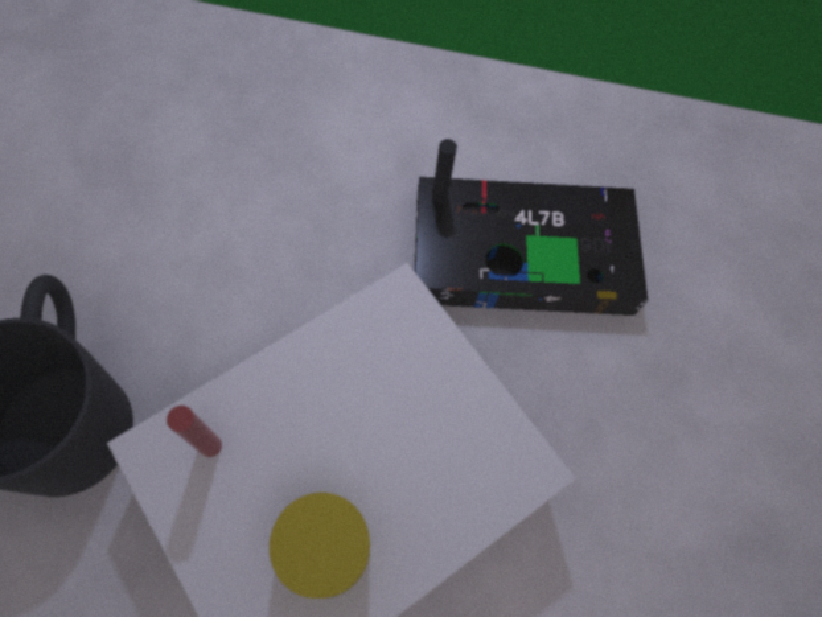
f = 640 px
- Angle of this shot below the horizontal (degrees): 66°
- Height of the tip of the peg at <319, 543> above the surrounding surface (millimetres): 29 millimetres
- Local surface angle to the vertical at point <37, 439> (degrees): 90°
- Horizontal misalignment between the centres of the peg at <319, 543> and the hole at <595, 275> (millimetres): 225 millimetres
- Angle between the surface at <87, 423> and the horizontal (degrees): 90°
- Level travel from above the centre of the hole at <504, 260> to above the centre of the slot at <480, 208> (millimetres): 40 millimetres
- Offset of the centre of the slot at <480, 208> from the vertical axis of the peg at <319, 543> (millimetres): 227 millimetres
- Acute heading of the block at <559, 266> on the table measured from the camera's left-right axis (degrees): 2°
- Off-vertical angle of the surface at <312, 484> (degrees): 90°
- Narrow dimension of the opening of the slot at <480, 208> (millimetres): 7 millimetres
